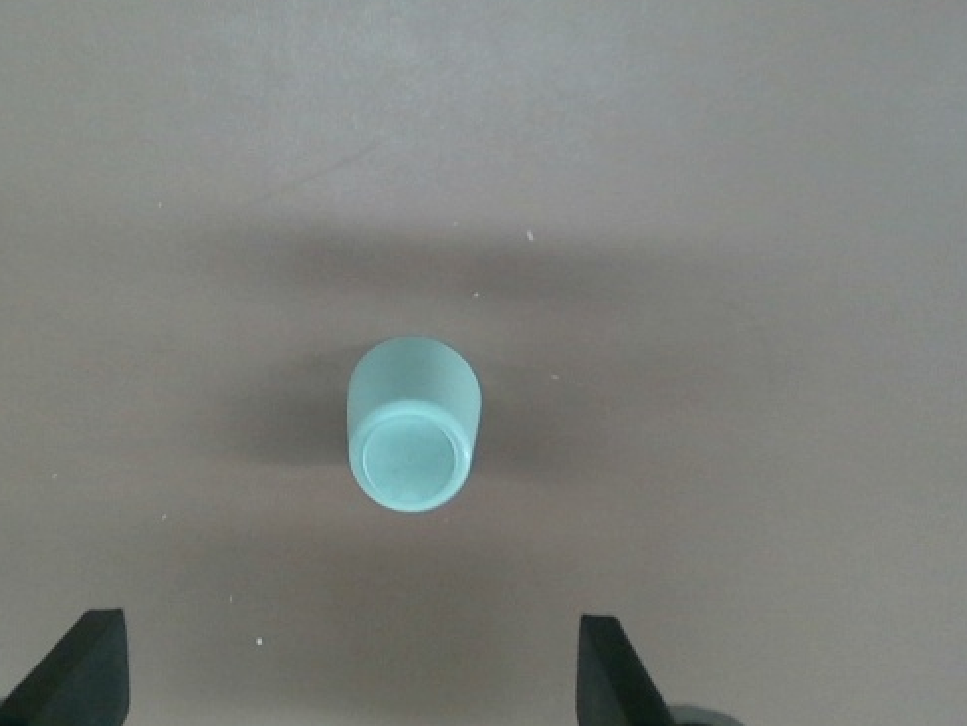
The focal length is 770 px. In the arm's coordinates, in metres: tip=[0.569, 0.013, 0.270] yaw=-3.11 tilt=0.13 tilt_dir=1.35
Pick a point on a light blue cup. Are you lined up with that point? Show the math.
Light blue cup: at (413, 411)
Spot straight below the gripper: (399, 358)
Offset right in the picture: about 0.008 m
Offset up in the picture: about -0.010 m
Picture right, in the arm's axes = (cos(yaw), sin(yaw)) = (cos(-3.11), sin(-3.11)) = (-1.000, -0.032)
Picture up, in the arm's axes = (-sin(yaw), cos(yaw)) = (0.032, -1.000)
Move = offset right * picture right + offset up * picture up = 0.008 * (-1.000, -0.032) + (-0.010) * (0.032, -1.000) = (-0.008, 0.010) m
New position = tip + move = (0.569, 0.013) + (-0.008, 0.010) = (0.561, 0.023) m
Length of the move = sqrt((-0.008)^2 + 0.010^2) = 0.013 m
Lined up (within 0.02 m)? 0.013 < 0.02, so yes
